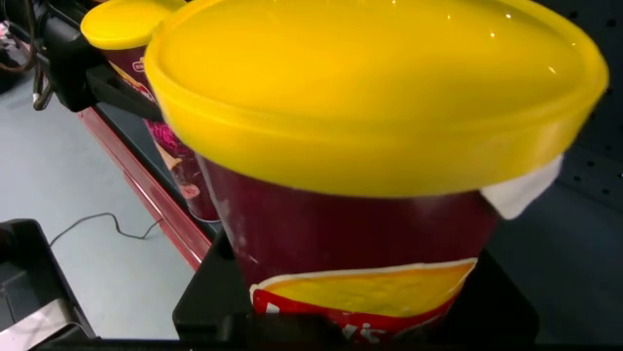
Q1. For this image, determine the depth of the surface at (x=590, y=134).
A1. The surface at (x=590, y=134) has a depth from the camera of 0.28m.

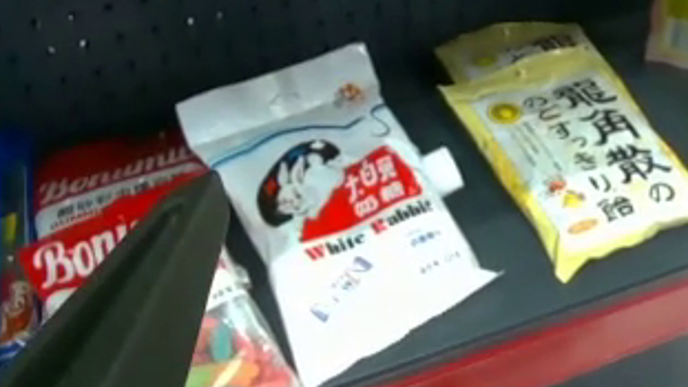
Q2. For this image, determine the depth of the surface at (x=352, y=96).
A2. The surface at (x=352, y=96) has a depth from the camera of 0.53m.

